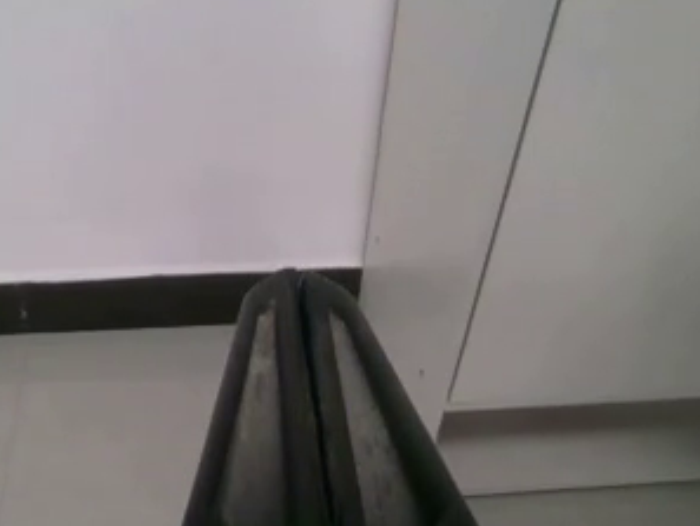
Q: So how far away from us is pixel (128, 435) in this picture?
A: Approx. 78.3 centimetres.
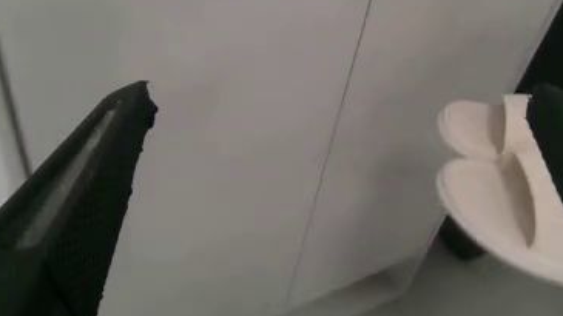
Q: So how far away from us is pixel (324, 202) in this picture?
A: Approx. 56.3 centimetres.
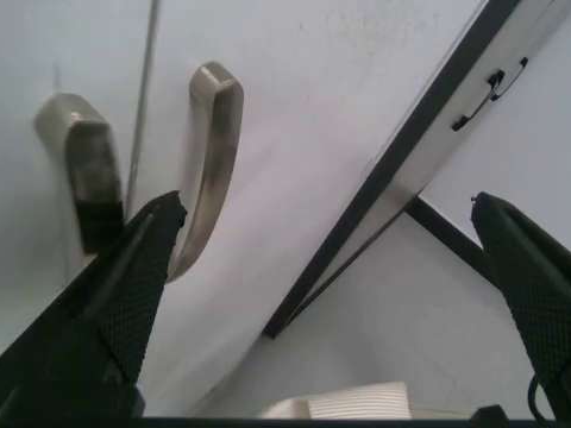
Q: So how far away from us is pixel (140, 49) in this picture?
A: Approx. 12.2 centimetres.
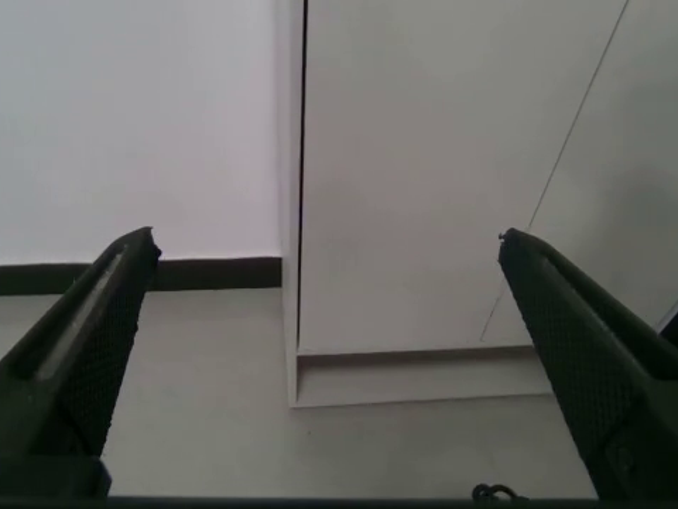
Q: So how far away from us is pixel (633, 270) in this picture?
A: Approx. 61.9 centimetres.
